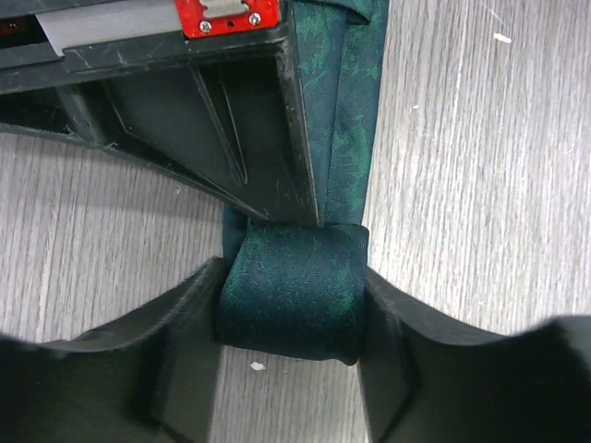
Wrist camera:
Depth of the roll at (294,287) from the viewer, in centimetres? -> From where the picture was taken, the roll at (294,287) is about 12.1 cm away.
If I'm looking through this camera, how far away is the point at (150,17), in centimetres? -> The point at (150,17) lies at roughly 7.5 cm from the camera.
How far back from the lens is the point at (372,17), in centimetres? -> The distance between the lens and the point at (372,17) is 14.7 cm.
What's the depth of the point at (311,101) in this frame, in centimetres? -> Looking through the camera, the point at (311,101) is about 13.0 cm away.
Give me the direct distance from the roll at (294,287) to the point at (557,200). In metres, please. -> The direct distance between the roll at (294,287) and the point at (557,200) works out to 0.135 m.
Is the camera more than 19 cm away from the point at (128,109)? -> no
